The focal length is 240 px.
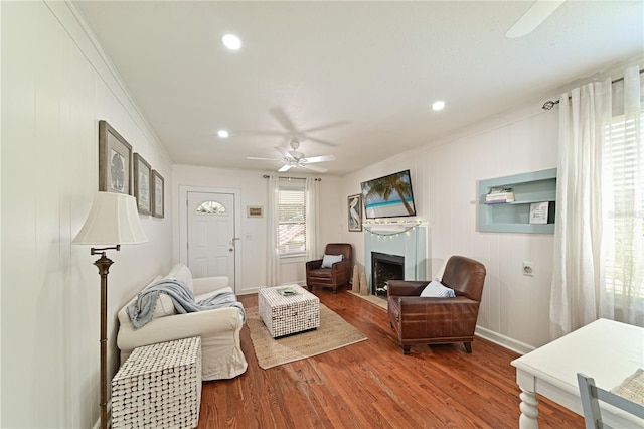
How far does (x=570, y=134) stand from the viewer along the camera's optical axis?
203 cm

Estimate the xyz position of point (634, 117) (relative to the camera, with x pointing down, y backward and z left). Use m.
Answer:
(-0.68, -1.68, -2.19)

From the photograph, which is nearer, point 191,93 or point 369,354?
point 191,93

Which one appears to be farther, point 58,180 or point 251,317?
point 251,317

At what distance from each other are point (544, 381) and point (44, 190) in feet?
7.55

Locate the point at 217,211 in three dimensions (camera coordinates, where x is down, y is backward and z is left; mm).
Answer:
(-49, -4648, 2017)

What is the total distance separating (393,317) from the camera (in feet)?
8.89

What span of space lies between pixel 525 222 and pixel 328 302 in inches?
115

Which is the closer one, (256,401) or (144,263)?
(256,401)

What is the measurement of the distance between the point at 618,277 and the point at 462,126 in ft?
6.35

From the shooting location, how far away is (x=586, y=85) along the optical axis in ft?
6.28

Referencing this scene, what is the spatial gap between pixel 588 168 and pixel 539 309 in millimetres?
1328

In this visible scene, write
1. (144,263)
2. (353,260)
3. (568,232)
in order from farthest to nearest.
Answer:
1. (353,260)
2. (144,263)
3. (568,232)

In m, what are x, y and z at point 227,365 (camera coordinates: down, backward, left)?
(1.32, -2.11, 0.83)

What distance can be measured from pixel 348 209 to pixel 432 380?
380cm

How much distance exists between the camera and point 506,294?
256 cm

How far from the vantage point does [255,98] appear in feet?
7.00

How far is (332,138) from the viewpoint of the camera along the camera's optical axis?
3.17 m

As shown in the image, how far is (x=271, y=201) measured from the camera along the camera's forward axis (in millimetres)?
4930

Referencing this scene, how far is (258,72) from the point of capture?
1.77m

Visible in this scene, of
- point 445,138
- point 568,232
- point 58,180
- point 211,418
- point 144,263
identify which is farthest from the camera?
point 445,138

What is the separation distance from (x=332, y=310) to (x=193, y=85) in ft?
10.8

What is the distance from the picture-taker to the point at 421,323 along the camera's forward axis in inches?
94.3
